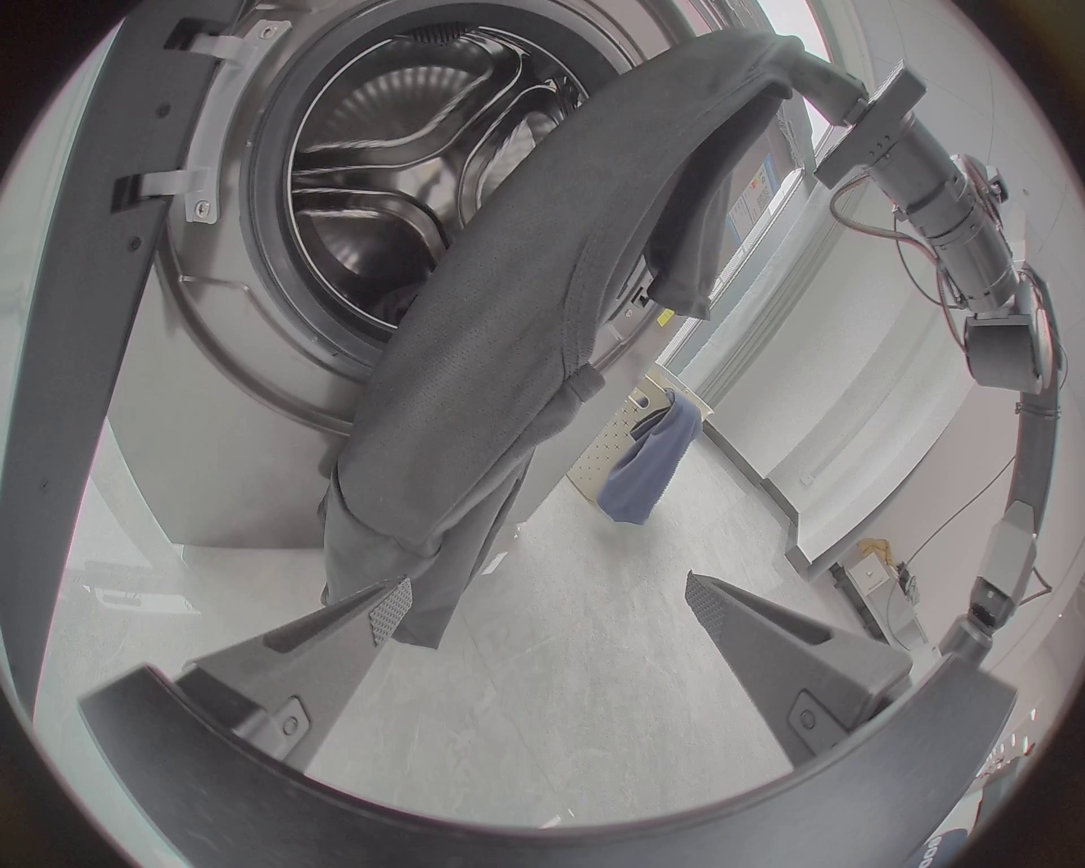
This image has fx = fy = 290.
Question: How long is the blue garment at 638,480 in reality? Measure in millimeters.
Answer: Roughly 307 millimetres

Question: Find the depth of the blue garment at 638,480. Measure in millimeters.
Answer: Roughly 606 millimetres

